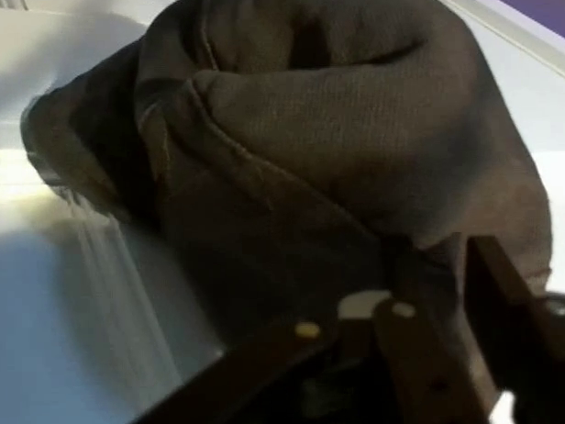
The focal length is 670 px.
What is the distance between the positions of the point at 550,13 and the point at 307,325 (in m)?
0.94

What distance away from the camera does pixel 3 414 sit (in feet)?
0.71

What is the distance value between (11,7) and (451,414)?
1.488 feet

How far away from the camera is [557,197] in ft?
1.46

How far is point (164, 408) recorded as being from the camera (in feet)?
0.33

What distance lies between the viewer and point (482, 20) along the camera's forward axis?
73.9 centimetres

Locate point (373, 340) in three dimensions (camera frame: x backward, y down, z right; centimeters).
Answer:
(-11.8, 2.3, 1.6)

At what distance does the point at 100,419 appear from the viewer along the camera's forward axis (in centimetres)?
22.2

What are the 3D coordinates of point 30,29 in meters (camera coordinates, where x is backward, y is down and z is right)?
(-0.425, -0.113, -0.155)

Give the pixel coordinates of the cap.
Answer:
(333, 112)

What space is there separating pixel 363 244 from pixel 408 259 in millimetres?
21

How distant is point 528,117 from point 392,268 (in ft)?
1.34

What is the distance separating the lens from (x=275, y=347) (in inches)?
4.53

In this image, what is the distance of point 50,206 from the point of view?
0.998 ft

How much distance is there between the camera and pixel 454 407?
0.300 ft
